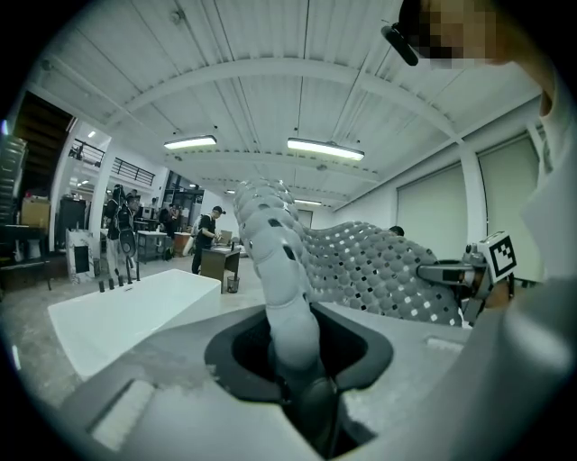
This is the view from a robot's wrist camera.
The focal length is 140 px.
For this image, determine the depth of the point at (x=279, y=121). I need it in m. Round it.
About 2.0 m.
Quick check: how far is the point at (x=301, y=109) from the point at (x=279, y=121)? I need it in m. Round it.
About 0.5 m.
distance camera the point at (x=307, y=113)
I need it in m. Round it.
About 1.7 m.
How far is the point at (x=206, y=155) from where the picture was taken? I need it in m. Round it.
About 3.0 m.
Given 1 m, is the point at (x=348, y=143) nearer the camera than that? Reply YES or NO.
NO.
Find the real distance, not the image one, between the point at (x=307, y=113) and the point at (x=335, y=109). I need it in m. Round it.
About 0.4 m.
